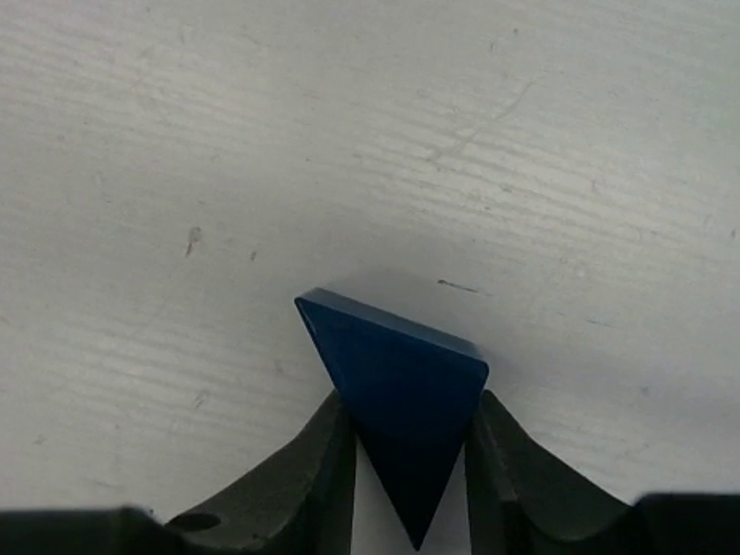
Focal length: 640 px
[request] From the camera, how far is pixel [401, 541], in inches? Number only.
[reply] 5.9
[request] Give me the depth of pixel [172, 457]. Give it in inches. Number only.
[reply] 6.1
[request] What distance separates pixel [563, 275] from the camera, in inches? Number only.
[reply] 5.7
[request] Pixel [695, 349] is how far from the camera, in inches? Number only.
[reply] 5.5
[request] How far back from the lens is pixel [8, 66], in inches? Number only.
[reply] 6.1
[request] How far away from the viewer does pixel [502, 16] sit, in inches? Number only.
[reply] 5.6
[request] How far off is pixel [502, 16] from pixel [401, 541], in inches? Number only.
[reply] 4.9
